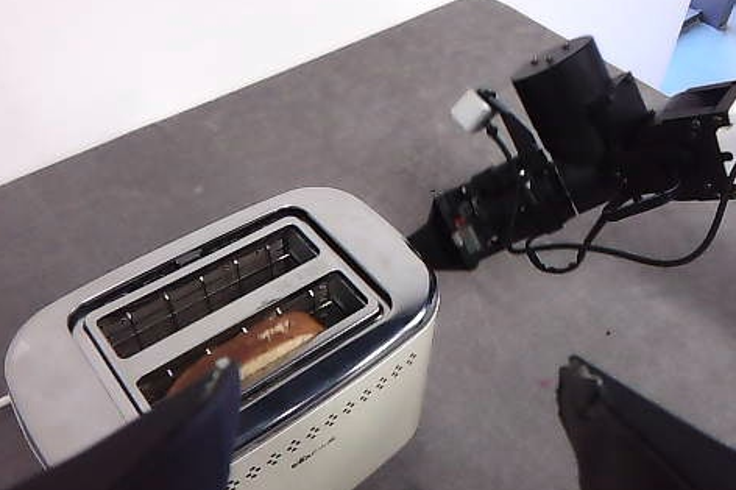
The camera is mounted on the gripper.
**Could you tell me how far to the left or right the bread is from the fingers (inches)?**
3.2 left

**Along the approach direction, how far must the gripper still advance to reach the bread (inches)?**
10.8

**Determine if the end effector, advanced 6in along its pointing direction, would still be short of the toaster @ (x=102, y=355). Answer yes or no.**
yes

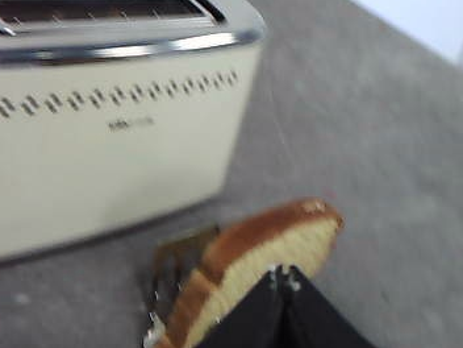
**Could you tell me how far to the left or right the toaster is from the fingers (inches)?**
5.2 left

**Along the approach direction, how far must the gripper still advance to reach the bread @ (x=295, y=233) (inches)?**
7.4

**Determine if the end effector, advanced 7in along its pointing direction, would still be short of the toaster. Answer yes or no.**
yes

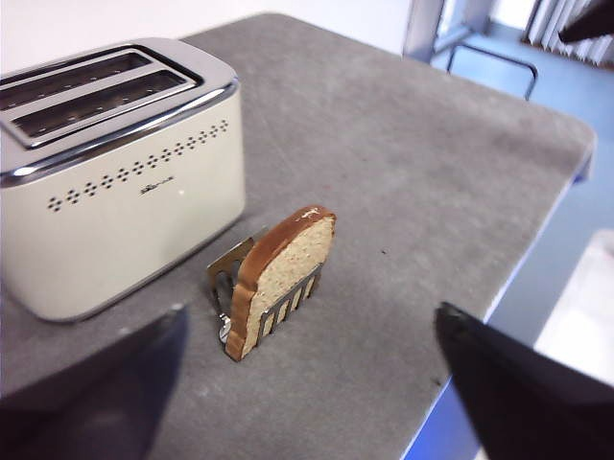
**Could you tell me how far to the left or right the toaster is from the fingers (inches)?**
6.1 left

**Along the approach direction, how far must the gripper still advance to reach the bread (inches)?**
7.1

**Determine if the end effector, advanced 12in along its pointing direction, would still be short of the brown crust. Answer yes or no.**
no

